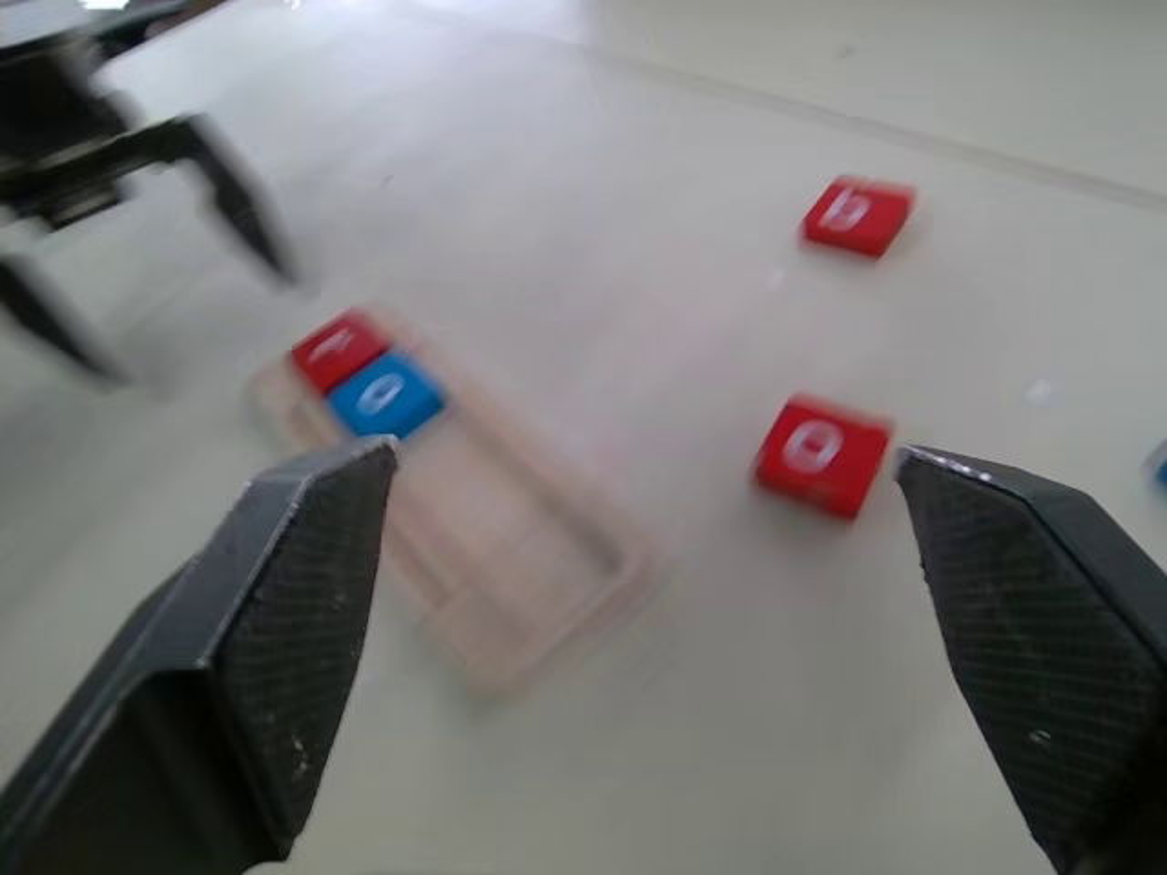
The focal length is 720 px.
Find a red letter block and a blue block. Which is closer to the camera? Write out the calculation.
Red letter block: pixel (821, 456), depth ~ 19.9 cm
Blue block: pixel (391, 396), depth ~ 25.4 cm
Depths: 19.9 < 25.4
Answer: red letter block
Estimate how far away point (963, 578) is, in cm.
8.5
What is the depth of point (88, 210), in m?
0.27
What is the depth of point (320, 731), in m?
0.07
